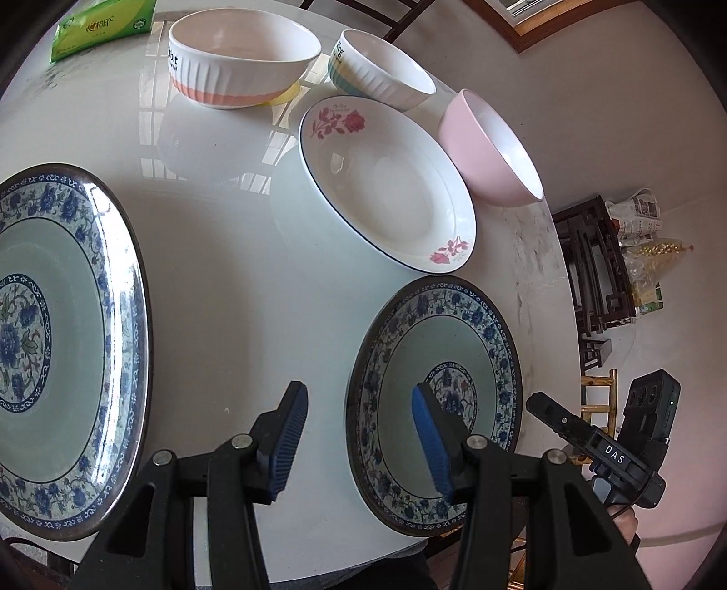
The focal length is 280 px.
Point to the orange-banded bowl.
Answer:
[240,59]

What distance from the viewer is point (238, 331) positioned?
13.6 centimetres

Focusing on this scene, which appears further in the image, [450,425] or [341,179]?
[341,179]

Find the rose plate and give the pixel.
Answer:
[386,191]

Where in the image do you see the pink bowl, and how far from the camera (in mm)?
(491,150), 197 mm

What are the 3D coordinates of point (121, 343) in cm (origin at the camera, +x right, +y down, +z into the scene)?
(-10.6, 1.3, 9.1)

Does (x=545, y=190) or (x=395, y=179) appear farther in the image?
(x=545, y=190)

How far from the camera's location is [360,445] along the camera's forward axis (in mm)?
140

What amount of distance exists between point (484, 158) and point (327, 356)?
0.220m

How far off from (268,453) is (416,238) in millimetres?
199

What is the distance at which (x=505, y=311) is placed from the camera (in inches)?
11.34

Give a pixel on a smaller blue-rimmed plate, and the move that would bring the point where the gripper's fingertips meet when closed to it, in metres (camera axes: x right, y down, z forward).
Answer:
(409, 356), offset (0.034, -0.006, 0.054)

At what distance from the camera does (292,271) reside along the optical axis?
160mm

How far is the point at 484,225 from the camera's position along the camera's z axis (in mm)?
305

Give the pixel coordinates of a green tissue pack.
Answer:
[105, 27]

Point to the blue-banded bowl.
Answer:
(381, 68)

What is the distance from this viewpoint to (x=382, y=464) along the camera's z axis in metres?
0.153

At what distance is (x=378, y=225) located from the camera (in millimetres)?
205

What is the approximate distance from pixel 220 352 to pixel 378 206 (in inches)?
6.25

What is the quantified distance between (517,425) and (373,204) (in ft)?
0.800

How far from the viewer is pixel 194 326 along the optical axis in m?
0.123

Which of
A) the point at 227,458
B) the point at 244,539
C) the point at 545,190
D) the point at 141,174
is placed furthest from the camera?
the point at 545,190

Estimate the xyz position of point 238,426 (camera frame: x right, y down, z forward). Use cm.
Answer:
(-6.1, 5.8, 12.5)
